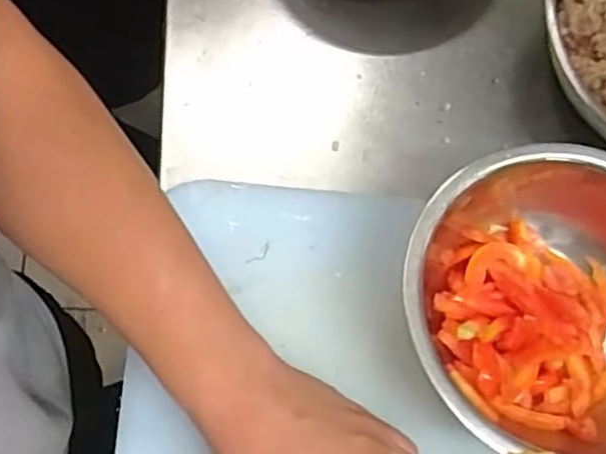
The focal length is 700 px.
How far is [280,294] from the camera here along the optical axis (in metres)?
0.457

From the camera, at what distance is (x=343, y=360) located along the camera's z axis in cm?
45.0

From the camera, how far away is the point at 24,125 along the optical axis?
0.996 ft

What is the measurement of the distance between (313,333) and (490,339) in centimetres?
10.3

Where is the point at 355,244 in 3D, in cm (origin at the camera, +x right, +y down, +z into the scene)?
(3.2, 1.0, 46.6)

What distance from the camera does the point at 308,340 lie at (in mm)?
452

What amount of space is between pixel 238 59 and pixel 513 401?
296mm

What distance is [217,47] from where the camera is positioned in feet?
1.737

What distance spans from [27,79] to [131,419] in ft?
0.716

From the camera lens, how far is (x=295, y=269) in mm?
461

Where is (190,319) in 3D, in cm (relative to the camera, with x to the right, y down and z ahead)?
(-5.9, 4.8, 36.9)

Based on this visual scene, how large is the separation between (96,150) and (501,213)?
260 millimetres

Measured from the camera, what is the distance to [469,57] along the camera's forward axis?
1.786 feet

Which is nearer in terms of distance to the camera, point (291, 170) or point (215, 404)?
point (215, 404)

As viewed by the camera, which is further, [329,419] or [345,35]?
[345,35]

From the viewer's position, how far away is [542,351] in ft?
1.379

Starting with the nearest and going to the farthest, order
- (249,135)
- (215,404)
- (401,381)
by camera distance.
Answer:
1. (215,404)
2. (401,381)
3. (249,135)

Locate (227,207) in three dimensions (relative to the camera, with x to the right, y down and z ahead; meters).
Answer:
(-0.051, -0.014, 0.472)

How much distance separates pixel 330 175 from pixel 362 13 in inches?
5.32

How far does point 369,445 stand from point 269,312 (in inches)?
4.03

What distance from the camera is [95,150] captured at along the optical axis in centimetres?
33.0

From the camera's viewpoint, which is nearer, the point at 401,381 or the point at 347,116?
the point at 401,381

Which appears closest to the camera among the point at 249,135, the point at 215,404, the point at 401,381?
the point at 215,404
